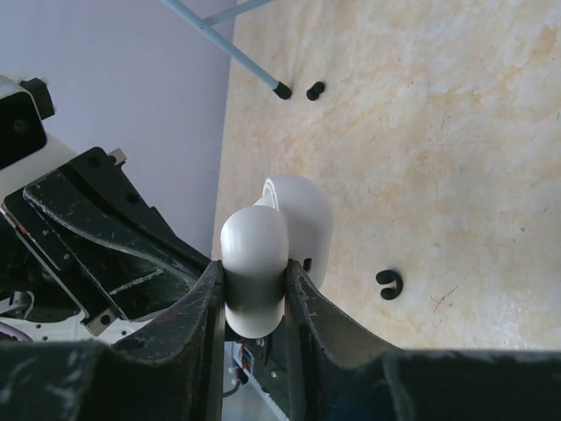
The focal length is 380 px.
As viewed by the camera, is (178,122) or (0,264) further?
(178,122)

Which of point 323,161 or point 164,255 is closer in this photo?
point 164,255

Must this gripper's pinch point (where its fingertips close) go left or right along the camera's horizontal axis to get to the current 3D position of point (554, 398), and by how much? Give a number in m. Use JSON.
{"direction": "right", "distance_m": 0.032}

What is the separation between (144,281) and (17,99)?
0.400 feet

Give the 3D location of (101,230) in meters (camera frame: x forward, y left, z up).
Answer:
(0.201, 0.097, -0.011)

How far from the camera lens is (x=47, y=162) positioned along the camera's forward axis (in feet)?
0.74

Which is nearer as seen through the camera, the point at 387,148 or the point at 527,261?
the point at 527,261

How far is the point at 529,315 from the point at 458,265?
5.9 cm

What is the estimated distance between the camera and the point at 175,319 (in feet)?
0.29

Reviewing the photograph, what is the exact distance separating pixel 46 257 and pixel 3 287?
0.10m

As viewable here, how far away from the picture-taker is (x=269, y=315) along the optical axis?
0.14m

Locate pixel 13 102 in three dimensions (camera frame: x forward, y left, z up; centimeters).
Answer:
(20.2, 14.7, 5.9)

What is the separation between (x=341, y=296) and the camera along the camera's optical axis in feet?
1.37

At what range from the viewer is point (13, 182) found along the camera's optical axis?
215mm

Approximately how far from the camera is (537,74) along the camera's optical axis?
0.815 ft

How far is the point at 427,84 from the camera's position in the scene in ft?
1.09

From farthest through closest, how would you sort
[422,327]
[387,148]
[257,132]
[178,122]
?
[178,122] > [257,132] > [387,148] > [422,327]

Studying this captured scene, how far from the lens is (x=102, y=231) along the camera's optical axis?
0.20m

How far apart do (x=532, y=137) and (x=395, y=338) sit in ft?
0.64

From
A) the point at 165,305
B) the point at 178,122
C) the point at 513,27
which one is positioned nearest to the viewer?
the point at 165,305

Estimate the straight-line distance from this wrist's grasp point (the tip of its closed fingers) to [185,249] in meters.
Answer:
0.06

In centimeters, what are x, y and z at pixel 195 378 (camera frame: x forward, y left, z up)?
(6.9, 1.6, -3.1)

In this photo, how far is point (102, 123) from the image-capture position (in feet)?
2.56

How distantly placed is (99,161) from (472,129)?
10.38 inches

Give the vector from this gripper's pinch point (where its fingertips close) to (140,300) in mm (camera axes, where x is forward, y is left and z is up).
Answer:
(76, 76, -33)

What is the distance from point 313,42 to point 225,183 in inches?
14.68

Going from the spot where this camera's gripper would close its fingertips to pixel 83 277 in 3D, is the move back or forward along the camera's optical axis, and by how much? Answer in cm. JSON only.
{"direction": "forward", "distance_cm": 7.6}
